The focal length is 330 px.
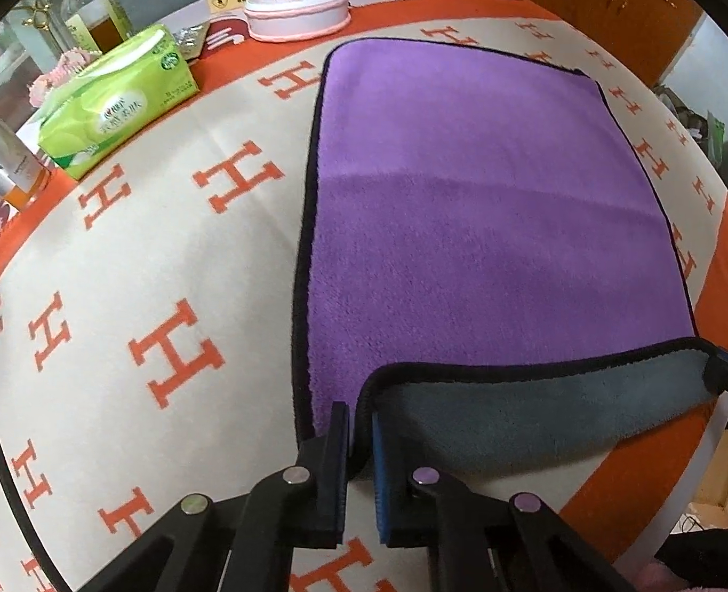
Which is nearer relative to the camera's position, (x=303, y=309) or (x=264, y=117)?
(x=303, y=309)

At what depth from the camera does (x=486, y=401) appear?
135mm

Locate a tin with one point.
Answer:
(4, 160)

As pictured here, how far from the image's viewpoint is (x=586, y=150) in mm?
196

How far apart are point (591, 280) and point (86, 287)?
0.314 metres

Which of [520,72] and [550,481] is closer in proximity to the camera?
[550,481]

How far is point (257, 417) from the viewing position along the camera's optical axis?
0.140 m

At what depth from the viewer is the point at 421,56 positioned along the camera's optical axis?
220mm

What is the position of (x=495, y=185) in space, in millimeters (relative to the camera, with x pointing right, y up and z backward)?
(78, 67, -177)

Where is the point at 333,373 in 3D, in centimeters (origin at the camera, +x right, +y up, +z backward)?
(-1.4, -3.4, -14.1)

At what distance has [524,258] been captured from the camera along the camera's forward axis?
0.162m

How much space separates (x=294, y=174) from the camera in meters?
0.183

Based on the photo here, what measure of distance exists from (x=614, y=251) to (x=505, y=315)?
4.07 inches

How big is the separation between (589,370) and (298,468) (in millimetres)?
151

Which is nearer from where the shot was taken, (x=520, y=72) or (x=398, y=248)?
(x=398, y=248)

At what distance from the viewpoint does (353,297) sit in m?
0.153

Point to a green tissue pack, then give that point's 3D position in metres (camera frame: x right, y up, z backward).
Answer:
[116,101], at (-0.180, 0.152, -0.159)

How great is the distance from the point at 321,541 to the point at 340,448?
3.1 cm

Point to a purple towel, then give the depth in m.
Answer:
(484, 224), 0.167 m

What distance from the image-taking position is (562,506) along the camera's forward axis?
12.6 centimetres
